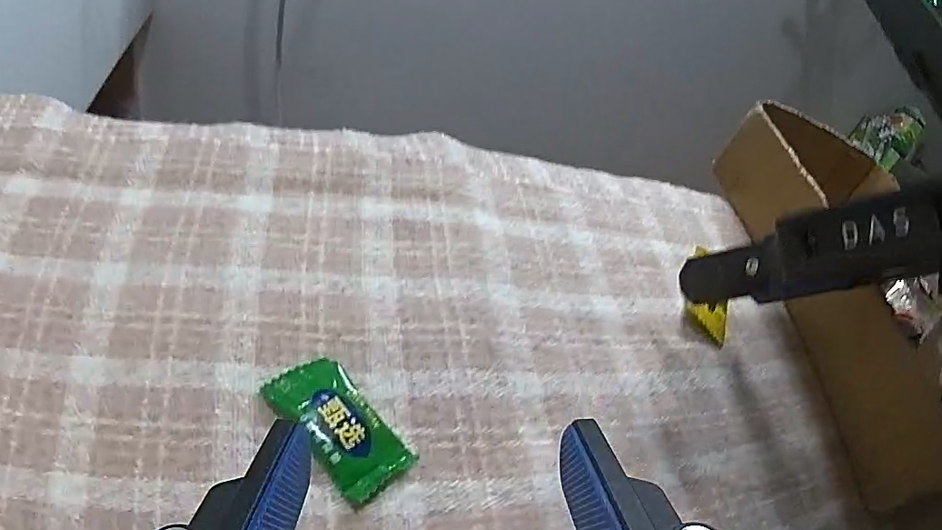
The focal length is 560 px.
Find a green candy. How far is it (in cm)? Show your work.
Pixel: (357, 447)
Edge pixels: (292, 368), (386, 483)
Apparent span = sqrt((386 - 292)^2 + (483 - 368)^2) = 149 px
Actual span ≈ 4.4 cm
Depth = focal length * actual span / apparent span = 560 * 4.4 / 149 = 16.5 cm
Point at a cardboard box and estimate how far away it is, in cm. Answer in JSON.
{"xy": [781, 165], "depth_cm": 26.7}
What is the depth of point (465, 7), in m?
0.580
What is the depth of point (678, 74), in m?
0.669
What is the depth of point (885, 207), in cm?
10.7
